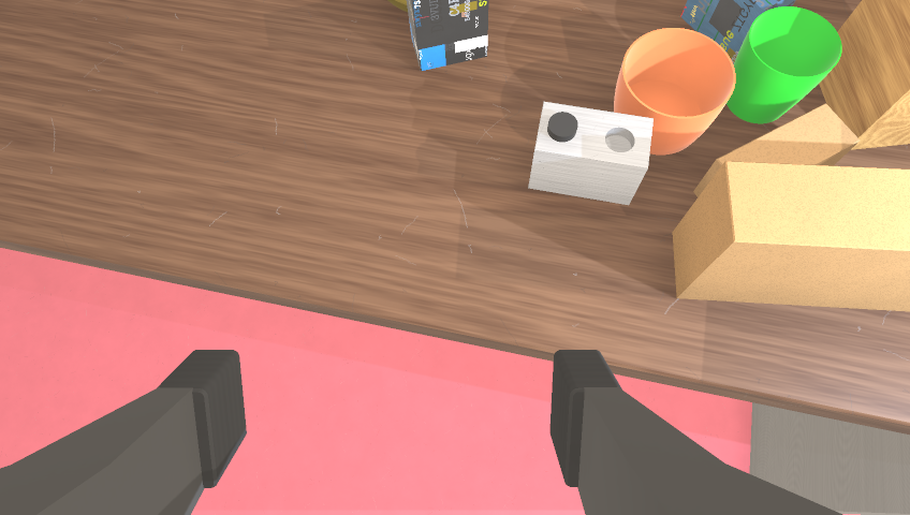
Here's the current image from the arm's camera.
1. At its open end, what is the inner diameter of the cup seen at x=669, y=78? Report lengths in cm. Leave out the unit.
8
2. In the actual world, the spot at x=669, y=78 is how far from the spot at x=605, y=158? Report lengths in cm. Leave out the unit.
14
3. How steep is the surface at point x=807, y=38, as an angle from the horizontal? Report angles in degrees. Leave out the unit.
85
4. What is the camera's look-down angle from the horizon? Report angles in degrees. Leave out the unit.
68
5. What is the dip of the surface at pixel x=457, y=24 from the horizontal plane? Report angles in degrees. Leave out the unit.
90
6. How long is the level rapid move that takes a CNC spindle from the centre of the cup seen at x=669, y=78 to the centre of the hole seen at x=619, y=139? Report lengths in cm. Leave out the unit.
8
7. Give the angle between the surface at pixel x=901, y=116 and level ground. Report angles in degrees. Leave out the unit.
90
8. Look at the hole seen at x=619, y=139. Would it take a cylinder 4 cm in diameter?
no
